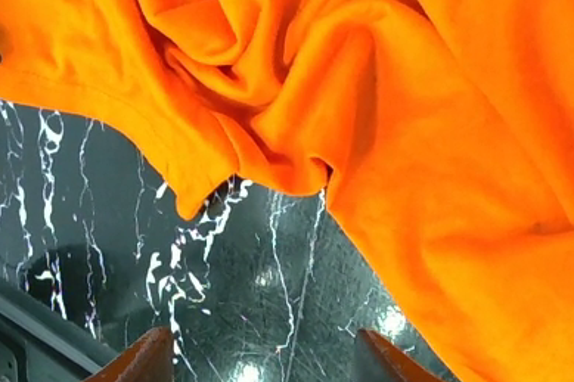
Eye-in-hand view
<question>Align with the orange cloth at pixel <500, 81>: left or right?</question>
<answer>right</answer>
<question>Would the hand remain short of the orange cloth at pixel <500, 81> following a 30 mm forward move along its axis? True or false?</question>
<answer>true</answer>
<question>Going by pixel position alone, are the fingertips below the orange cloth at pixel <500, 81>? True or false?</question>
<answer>true</answer>
